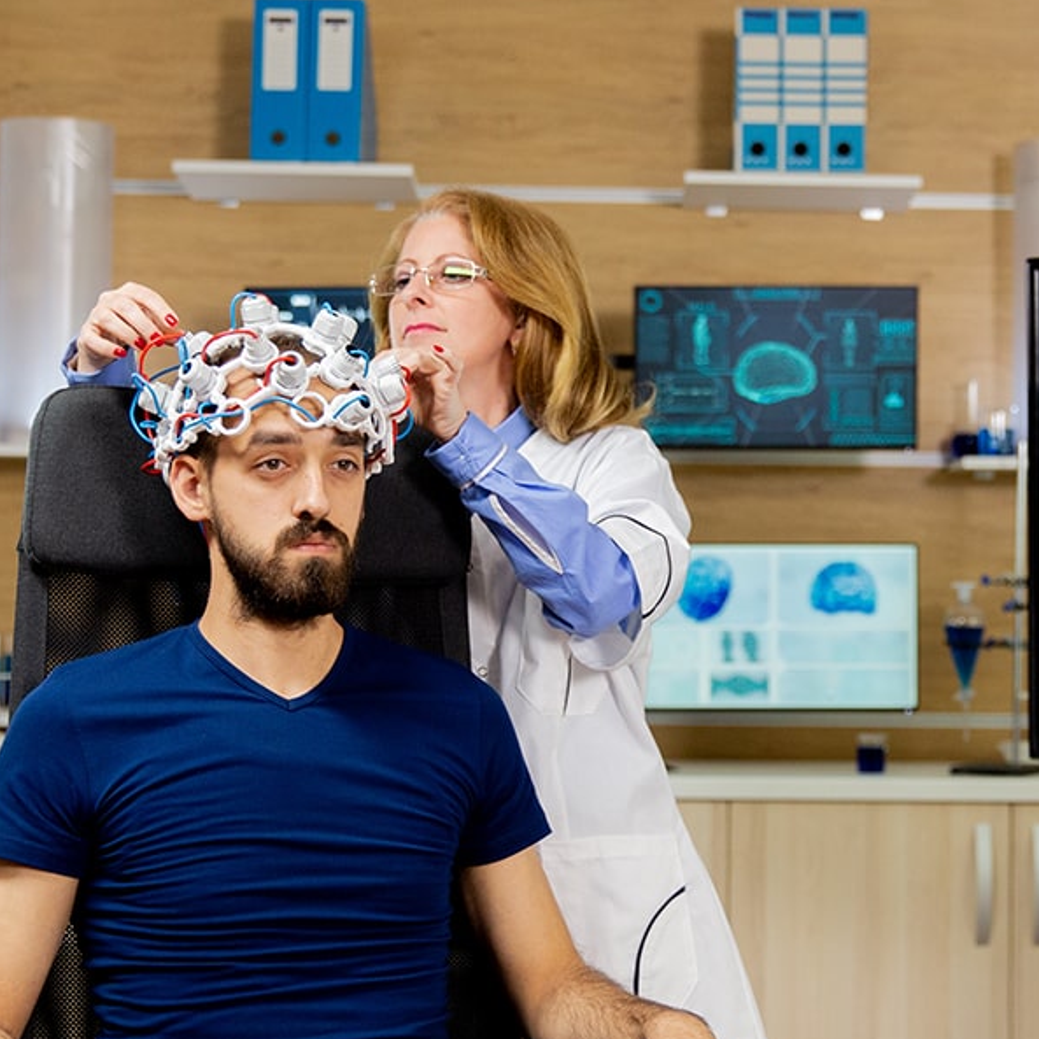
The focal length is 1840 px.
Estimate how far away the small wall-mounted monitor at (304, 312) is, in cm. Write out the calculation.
Endpoints: (245, 289), (368, 288)
Actual span ~ 25.4 cm
Span in the image = sqrt((368 - 245)**2 + (289 - 288)**2) = 123 px
Distance = focal length * actual span / span in the image = 1840 * 25.4 / 123 = 380.0 cm
